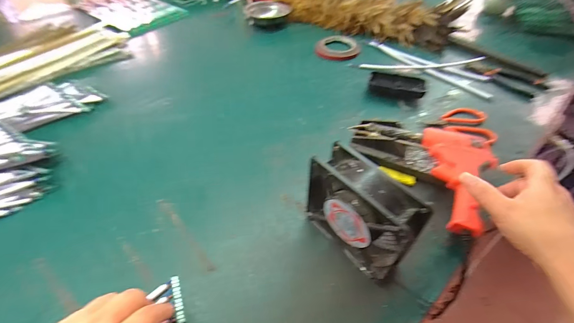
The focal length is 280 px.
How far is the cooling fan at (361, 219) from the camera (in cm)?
30.9
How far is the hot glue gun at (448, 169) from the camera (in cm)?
38.6
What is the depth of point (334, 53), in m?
0.679
